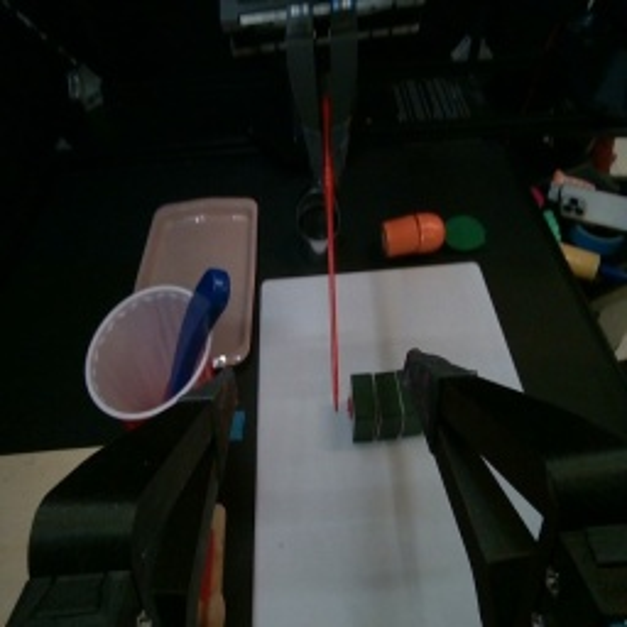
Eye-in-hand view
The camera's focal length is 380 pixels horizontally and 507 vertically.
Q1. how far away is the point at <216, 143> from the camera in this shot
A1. 620 millimeters.

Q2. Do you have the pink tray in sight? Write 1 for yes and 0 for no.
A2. 1

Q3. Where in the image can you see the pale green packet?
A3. No pale green packet in view.

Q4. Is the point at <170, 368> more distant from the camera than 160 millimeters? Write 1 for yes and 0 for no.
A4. 1

